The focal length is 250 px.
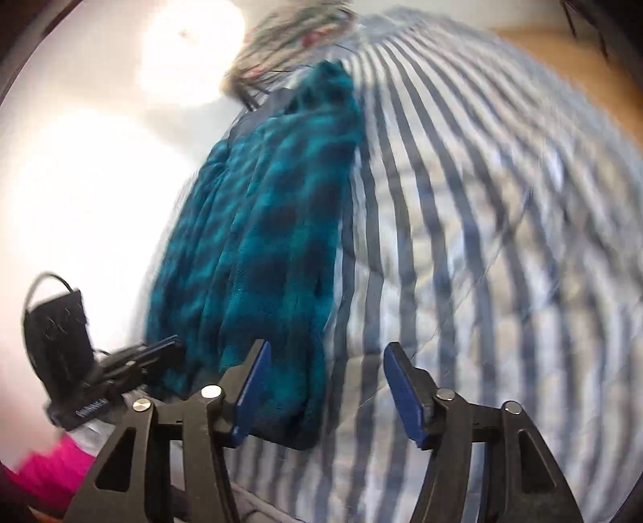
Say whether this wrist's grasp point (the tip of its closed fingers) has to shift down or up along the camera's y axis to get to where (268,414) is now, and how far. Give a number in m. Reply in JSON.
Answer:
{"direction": "down", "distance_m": 0.055}

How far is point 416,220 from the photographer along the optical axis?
0.15 m

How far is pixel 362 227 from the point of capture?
0.18 m

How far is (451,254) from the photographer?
12.6 cm

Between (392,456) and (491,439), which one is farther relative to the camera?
(392,456)

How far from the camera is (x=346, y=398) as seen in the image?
13.9cm

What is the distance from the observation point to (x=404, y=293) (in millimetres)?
141

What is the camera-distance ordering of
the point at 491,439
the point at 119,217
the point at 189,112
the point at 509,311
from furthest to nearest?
1. the point at 189,112
2. the point at 119,217
3. the point at 509,311
4. the point at 491,439

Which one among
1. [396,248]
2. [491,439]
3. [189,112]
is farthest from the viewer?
[189,112]

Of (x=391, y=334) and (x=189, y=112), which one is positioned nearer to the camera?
(x=391, y=334)

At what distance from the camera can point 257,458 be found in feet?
0.54

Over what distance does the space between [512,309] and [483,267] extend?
28mm

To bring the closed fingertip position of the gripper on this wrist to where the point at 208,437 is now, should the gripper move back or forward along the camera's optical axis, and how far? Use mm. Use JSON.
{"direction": "back", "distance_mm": 74}

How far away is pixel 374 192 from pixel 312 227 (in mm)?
57

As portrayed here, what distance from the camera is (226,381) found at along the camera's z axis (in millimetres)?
83

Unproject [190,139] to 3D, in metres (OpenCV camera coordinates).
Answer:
(-0.544, -0.579, 0.793)

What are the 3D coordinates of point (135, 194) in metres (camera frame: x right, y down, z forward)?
(-0.624, -0.286, 0.613)

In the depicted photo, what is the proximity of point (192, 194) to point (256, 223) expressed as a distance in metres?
0.34

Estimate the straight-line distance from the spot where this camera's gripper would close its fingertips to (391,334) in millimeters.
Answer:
40

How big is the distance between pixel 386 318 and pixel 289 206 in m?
0.14

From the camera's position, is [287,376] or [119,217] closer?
[287,376]

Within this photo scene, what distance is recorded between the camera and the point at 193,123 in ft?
2.63

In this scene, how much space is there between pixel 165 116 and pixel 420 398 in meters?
1.15

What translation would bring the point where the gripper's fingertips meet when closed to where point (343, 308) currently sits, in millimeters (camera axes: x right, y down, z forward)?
(13, -17, 36)

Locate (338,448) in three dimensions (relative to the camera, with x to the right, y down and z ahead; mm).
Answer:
(10, 105, 128)

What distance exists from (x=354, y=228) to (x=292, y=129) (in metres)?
0.21

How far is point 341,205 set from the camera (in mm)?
203
